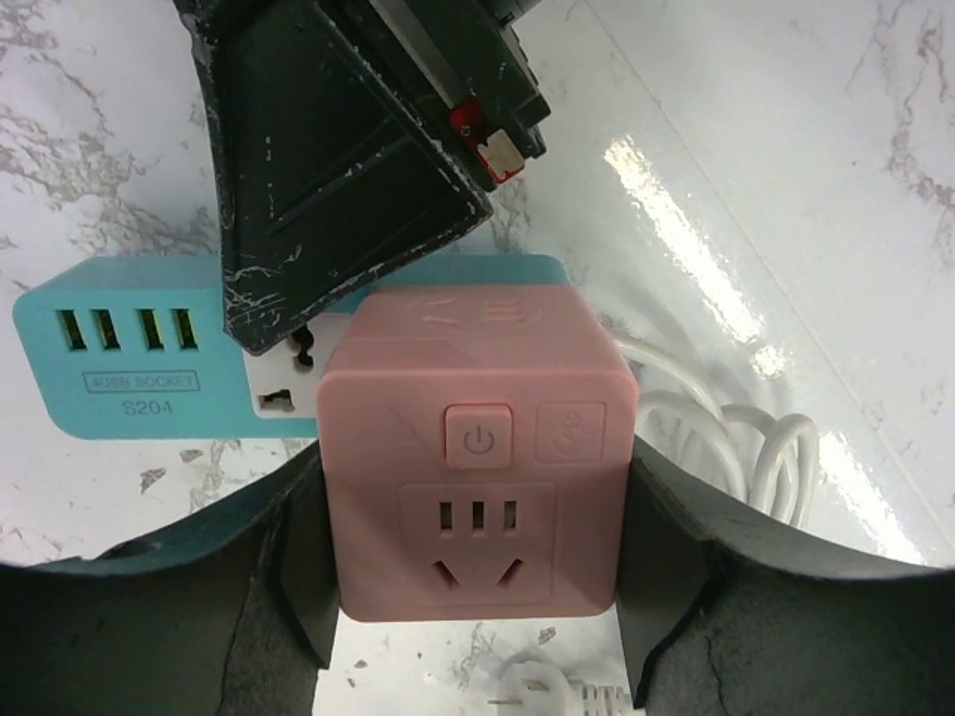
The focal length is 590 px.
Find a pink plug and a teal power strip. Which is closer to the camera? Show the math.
Pink plug: at (479, 403), depth ≈ 10.3 cm
Teal power strip: at (135, 361), depth ≈ 15.6 cm
Comparison: 10.3 < 15.6
Closer to the camera: pink plug
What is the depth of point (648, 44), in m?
0.194
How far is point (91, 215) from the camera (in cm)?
20.2
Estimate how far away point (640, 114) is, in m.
0.200
